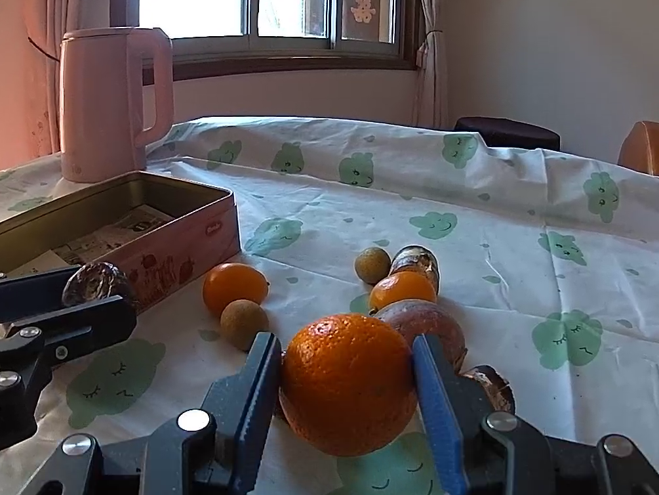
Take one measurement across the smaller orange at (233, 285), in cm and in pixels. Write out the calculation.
Actual span ≈ 4.0 cm
Opposite edges: (202, 295), (264, 276)
Apparent span = sqrt((264 - 202)^2 + (295 - 276)^2) = 65 px
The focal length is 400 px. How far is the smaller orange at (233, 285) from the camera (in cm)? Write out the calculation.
Distance = focal length * actual span / apparent span = 400 * 4.0 / 65 = 24.6 cm
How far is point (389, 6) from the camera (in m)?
2.13
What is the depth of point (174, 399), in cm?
17.4
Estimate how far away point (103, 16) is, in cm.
94.0
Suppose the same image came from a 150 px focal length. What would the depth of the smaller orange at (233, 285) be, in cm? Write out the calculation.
Distance = focal length * actual span / apparent span = 150 * 4.0 / 65 = 9.2 cm
